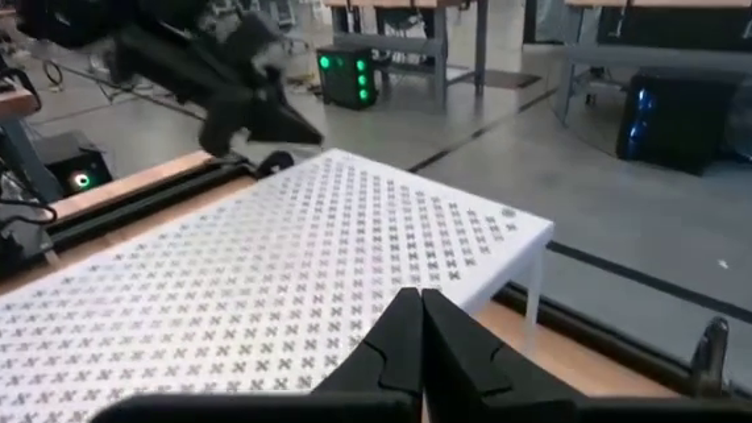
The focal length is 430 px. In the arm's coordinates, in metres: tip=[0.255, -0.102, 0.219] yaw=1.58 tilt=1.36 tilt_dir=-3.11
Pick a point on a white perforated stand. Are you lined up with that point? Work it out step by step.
White perforated stand: at (231, 303)
Going straight down, the gripper lands: below the picture
Error right in the picture ~ -0.108 m
Error up in the picture ~ 0.104 m
Picture right, in the arm's axes = (cos(yaw), sin(yaw)) = (cos(1.58), sin(1.58)) = (-0.009, 1.000)
Picture up, in the arm's axes = (-sin(yaw), cos(yaw)) = (-1.000, -0.009)
Move = error right * picture right + error up * picture up = -0.108 * (-0.009, 1.000) + 0.104 * (-1.000, -0.009) = (-0.103, -0.109) m
New position = tip + move = (0.255, -0.102) + (-0.103, -0.109) = (0.152, -0.211) m
Distance to move = sqrt((-0.103)**2 + (-0.109)**2) = 0.150 m
Lined up (within 0.02 m)? 0.150 >= 0.02, so no
